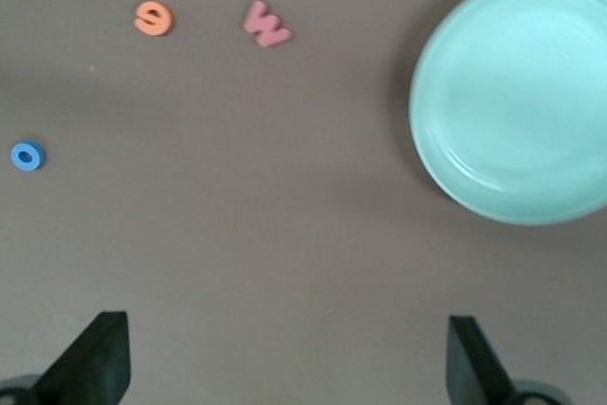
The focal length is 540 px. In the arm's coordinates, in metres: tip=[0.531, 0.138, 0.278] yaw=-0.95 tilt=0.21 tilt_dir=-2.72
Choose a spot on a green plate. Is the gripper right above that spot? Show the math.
Green plate: pixel (546, 93)
Where the gripper would land: (326, 91)
Error right in the image ≈ 0.172 m
Error up in the image ≈ 0.000 m
Image right, in the arm's axes = (cos(yaw), sin(yaw)) = (cos(-0.95), sin(-0.95)) = (0.582, -0.813)
Image up, in the arm's axes = (-sin(yaw), cos(yaw)) = (0.813, 0.582)
Move = error right × image right + error up × image up = 0.172 × (0.582, -0.813) + 0.000 × (0.813, 0.582) = (0.100, -0.140) m
Target = tip + move = (0.531, 0.138) + (0.100, -0.140) = (0.631, -0.002) m
Distance to move = √(0.100² + (-0.140)²) = 0.172 m
Lined up (within 0.02 m)? 0.172 ≥ 0.02, so no
